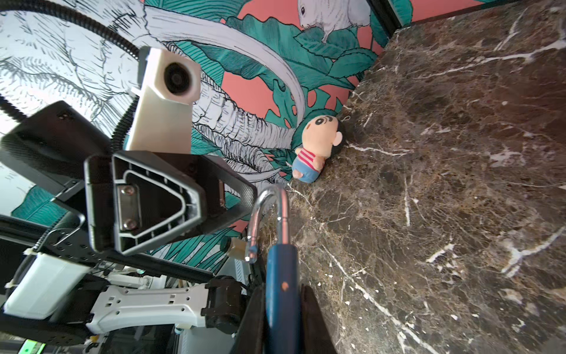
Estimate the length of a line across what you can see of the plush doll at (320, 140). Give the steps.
Real span ~ 16.9 cm
Edges: (292, 174), (338, 120)
Span in pixels = sqrt((338 - 292)**2 + (174 - 120)**2) = 71 px
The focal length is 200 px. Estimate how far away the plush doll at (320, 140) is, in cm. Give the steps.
Depth = focal length * real span / span in pixels = 200 * 16.9 / 71 = 47.6 cm
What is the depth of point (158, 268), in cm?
68.4
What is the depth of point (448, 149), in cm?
31.9
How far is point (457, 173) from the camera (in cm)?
29.5
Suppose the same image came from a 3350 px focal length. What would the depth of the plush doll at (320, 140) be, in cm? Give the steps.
Depth = focal length * real span / span in pixels = 3350 * 16.9 / 71 = 797.4 cm
